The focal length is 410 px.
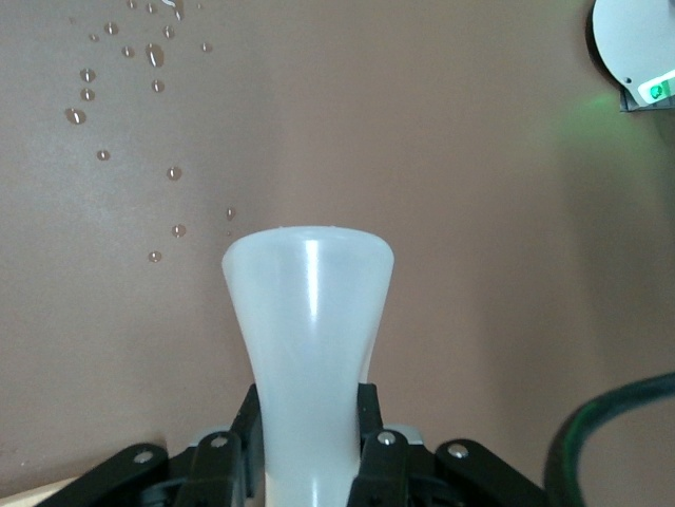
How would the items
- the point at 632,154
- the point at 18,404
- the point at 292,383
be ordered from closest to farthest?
the point at 292,383 → the point at 18,404 → the point at 632,154

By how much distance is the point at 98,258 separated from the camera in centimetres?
29.8

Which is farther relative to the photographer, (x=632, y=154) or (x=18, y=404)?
(x=632, y=154)

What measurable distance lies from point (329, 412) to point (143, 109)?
0.29 metres

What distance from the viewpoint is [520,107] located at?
47.2 centimetres

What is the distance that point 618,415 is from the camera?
482 mm

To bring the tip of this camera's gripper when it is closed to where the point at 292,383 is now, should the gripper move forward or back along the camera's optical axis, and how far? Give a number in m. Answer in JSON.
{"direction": "back", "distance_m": 0.034}

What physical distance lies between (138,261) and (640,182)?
24.25 inches

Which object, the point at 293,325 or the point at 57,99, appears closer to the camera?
the point at 293,325

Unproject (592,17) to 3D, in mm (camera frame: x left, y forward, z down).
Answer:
(-325, 521, -306)

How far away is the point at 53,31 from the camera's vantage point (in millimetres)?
300

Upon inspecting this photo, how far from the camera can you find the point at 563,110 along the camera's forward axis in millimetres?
500

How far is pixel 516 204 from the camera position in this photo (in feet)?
1.50

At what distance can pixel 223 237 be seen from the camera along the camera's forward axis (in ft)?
1.09

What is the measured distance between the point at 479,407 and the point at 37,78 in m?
0.47

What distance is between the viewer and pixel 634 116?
0.56 meters

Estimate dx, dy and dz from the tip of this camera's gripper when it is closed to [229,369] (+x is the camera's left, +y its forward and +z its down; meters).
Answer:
(0.077, 0.161, 0.031)

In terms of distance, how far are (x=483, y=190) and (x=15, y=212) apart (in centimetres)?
41.4

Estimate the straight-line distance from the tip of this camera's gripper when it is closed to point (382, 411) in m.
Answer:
0.23

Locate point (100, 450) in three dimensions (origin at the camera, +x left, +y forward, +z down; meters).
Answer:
(0.170, 0.286, 0.138)

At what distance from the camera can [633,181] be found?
53.9cm

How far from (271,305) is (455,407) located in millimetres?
326

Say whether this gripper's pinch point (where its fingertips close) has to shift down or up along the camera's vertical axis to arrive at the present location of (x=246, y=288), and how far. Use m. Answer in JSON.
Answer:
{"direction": "up", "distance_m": 0.048}

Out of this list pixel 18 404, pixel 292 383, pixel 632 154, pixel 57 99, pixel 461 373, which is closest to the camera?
pixel 292 383

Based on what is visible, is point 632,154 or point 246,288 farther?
point 632,154

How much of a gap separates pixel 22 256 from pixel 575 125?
0.58 m

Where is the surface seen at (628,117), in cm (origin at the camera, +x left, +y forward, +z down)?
(-39.0, 54.7, -18.6)
